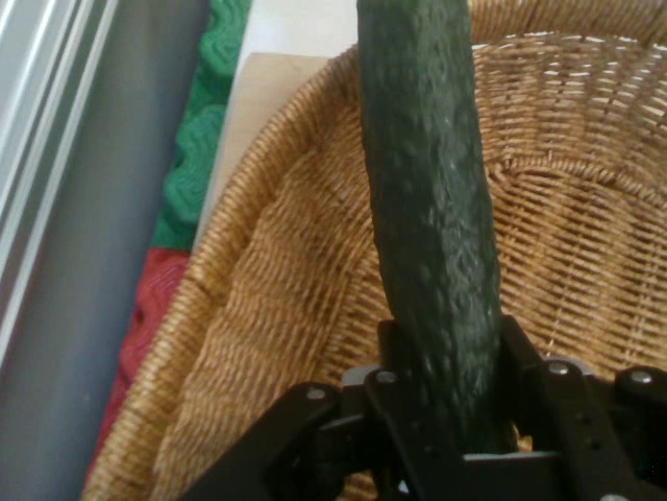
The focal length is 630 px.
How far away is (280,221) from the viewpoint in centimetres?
25.5

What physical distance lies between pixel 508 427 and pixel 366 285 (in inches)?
4.58

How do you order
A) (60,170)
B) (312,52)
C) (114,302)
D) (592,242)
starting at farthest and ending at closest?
1. (114,302)
2. (60,170)
3. (312,52)
4. (592,242)

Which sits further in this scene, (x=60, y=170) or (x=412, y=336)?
(x=60, y=170)

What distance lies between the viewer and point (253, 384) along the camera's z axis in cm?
24.4

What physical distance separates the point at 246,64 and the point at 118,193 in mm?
305

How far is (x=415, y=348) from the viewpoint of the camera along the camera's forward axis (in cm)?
15.5

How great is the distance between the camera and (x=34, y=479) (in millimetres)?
498

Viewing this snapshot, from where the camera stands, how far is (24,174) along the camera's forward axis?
40.1cm

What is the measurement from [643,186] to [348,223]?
0.132 m

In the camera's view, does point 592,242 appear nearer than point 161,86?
Yes

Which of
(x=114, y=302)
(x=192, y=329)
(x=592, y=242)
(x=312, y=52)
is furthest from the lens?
(x=114, y=302)

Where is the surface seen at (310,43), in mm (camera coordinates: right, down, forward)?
(-13, -113, 346)

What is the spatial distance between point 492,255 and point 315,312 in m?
0.113

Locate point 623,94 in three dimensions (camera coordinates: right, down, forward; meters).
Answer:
(0.126, -0.068, 0.278)

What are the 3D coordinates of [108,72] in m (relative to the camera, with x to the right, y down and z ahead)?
(-0.204, -0.161, 0.576)

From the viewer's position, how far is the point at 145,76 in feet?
2.114

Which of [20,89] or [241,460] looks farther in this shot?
[20,89]

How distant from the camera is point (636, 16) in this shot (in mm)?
262

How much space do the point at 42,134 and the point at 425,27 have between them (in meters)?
0.336

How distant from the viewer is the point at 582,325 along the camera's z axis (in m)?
0.268

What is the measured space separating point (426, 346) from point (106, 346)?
498mm

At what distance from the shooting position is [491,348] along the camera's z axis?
156 mm
